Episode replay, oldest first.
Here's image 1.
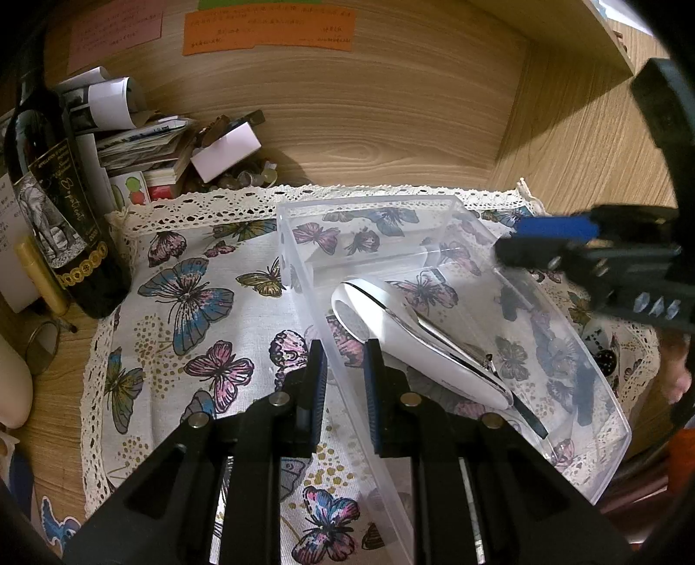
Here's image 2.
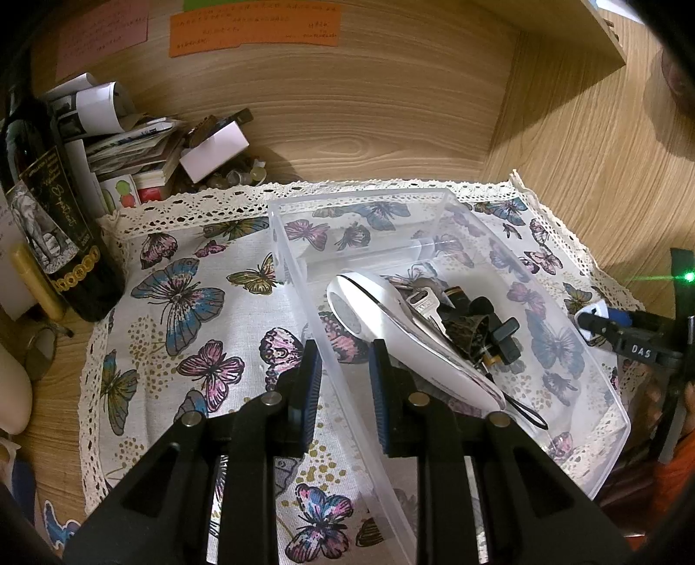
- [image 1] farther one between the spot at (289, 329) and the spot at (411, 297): The spot at (411, 297).
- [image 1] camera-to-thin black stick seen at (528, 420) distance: 15.5cm.
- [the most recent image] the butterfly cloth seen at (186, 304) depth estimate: 19.1cm.
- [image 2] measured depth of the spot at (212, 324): 18.4cm.
